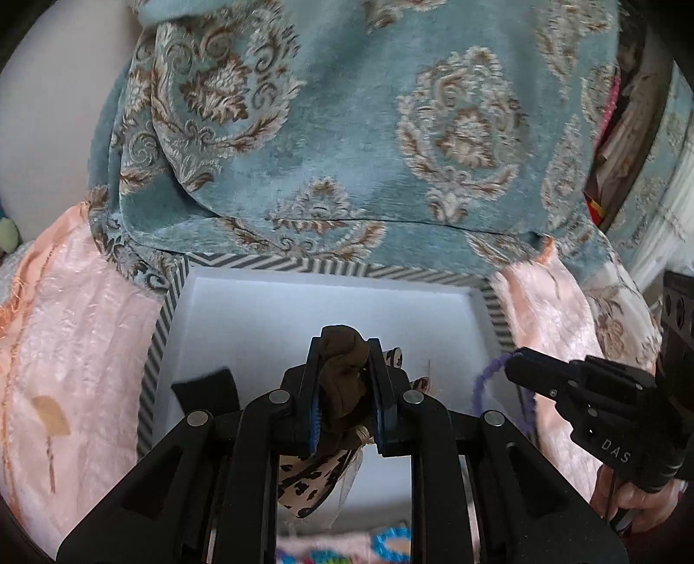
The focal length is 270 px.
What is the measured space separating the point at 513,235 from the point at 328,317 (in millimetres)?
357

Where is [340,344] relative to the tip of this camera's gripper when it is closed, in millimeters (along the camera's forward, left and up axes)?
(-20, 1, 10)

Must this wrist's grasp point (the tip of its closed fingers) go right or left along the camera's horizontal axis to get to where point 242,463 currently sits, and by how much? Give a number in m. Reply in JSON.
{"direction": "left", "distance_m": 0.025}

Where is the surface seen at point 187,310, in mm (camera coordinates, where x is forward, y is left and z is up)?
(220, 146, -25)

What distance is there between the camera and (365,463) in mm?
175

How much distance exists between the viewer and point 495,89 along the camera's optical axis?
0.246 m

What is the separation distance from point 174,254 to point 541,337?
1.543 feet

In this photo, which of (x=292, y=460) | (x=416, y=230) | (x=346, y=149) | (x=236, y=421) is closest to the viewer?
(x=236, y=421)

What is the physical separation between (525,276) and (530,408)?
0.239 m

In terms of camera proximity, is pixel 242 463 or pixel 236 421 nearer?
pixel 242 463

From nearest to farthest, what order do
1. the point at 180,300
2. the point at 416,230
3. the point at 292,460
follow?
the point at 292,460 → the point at 180,300 → the point at 416,230

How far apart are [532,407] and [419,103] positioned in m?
0.353

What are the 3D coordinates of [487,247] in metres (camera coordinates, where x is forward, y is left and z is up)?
(0.351, -0.212, 0.054)

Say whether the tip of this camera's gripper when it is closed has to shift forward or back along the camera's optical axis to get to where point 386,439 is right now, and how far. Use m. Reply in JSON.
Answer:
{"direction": "back", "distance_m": 0.062}

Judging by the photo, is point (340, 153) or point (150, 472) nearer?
point (150, 472)

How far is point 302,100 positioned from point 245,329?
229 millimetres

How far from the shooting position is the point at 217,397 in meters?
0.158

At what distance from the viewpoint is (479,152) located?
29.4 cm

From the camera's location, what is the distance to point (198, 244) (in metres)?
0.261

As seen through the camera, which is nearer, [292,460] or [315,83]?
[292,460]

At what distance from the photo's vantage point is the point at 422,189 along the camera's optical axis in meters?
0.306

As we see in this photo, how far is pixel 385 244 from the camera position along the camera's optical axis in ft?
1.020

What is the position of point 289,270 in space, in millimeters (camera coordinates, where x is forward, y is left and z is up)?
(250, 51, 13)

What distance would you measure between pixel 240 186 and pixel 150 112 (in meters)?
0.140

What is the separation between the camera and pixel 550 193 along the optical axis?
0.377m

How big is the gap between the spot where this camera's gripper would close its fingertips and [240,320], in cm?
13.6

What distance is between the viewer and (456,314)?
28.4 centimetres
